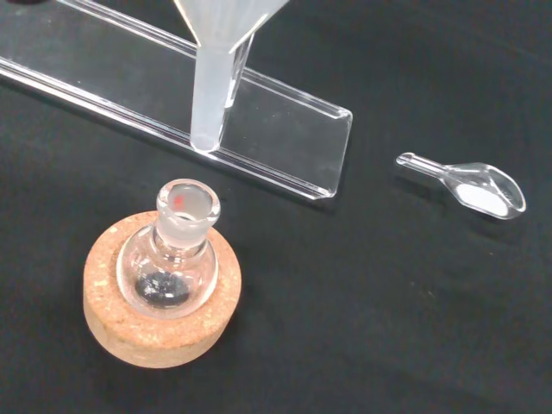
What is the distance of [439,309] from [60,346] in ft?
0.744

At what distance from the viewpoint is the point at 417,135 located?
441 mm

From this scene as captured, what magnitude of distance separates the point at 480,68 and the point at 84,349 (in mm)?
457

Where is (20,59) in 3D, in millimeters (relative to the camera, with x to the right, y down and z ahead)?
(-169, -98, 349)

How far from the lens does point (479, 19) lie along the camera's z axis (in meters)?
0.596

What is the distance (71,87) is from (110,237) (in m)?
0.136

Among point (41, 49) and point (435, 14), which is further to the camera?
point (435, 14)

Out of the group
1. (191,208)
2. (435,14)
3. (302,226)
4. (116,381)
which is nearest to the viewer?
(191,208)

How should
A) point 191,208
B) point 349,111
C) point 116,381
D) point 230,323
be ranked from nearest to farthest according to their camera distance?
point 191,208 < point 116,381 < point 230,323 < point 349,111

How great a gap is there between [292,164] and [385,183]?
77mm

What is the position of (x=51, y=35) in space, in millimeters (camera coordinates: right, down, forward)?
(-158, -120, 370)

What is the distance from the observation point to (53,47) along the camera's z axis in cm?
36.5

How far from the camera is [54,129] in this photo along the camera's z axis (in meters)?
0.329

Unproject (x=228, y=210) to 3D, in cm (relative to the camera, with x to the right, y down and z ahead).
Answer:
(-3.2, 0.1, 33.6)

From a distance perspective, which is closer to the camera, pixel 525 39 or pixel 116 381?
pixel 116 381

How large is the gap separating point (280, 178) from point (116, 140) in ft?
0.361

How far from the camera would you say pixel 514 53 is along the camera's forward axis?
57.7cm

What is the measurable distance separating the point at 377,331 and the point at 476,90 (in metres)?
0.297

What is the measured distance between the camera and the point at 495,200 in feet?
1.346

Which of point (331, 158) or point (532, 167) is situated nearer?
point (331, 158)

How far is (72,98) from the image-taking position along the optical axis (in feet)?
1.134

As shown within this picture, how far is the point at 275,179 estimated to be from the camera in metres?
0.360

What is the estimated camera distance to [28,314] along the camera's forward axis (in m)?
0.261
